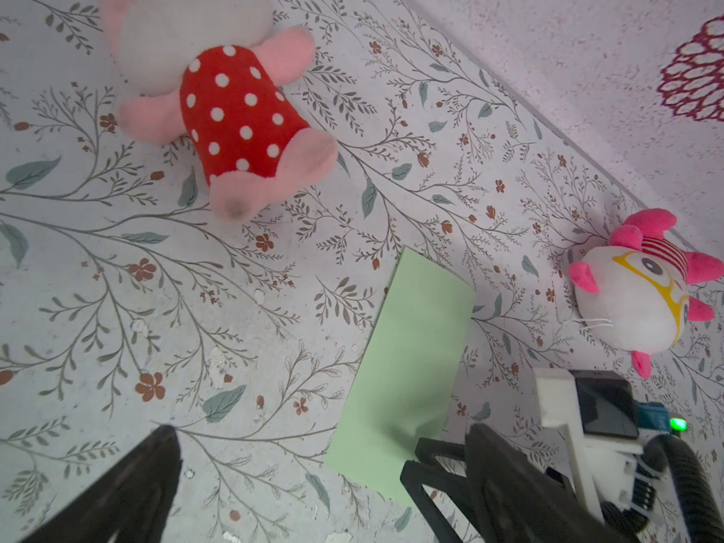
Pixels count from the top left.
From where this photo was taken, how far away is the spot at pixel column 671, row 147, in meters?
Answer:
The spot at pixel column 671, row 147 sits about 0.522 meters away.
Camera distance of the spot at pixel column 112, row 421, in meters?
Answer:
Maybe 0.179 meters.
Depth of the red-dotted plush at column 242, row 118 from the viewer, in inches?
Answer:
7.3 inches from the camera.
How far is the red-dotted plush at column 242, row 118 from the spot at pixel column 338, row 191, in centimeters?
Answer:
Somewhere around 11.5 centimeters.
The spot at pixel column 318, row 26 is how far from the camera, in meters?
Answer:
Maybe 0.307 meters.
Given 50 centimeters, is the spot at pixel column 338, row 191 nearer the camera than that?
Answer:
yes
